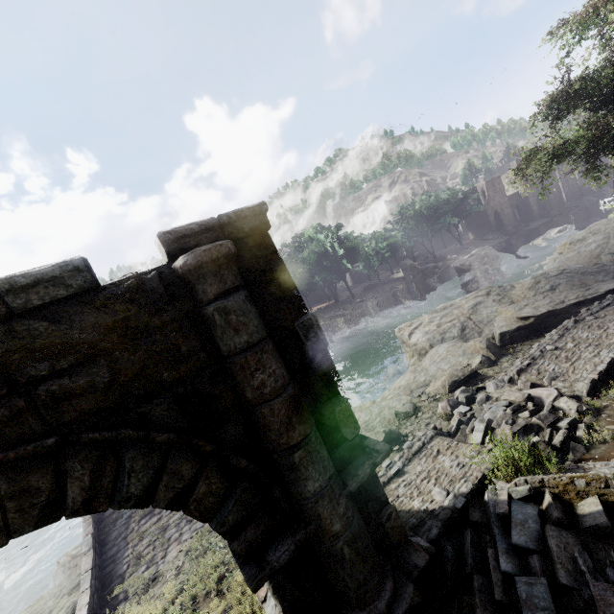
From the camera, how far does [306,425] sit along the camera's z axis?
3650 mm

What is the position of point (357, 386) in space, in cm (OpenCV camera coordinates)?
(344, 541, 2098)

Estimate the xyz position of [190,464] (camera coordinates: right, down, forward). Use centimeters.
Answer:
(-124, 167, 326)

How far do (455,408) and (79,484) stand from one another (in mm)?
9154

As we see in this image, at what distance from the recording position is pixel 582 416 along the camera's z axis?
6.68 meters

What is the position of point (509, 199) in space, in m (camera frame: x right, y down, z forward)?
(41.45, -22.05, 62.72)

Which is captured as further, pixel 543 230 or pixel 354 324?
pixel 543 230

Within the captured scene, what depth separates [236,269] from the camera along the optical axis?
3547 mm

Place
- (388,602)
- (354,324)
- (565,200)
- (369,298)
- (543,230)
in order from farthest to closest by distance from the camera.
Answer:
(565,200) → (543,230) → (369,298) → (354,324) → (388,602)

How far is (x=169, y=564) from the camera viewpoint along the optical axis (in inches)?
366

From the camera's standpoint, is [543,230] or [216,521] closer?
[216,521]

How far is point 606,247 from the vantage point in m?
17.8

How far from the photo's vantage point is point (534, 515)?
464 centimetres

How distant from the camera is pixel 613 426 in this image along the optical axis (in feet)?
20.1

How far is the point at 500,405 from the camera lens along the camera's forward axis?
7758 millimetres

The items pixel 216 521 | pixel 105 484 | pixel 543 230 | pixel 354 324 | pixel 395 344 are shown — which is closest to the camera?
pixel 105 484

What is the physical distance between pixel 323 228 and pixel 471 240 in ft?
119

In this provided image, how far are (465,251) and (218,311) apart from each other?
61.3 meters

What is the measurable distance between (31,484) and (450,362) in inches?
526

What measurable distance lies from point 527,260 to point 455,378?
124 ft

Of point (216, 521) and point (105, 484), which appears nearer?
point (105, 484)

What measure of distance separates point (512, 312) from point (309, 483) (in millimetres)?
13671

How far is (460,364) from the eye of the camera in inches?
495
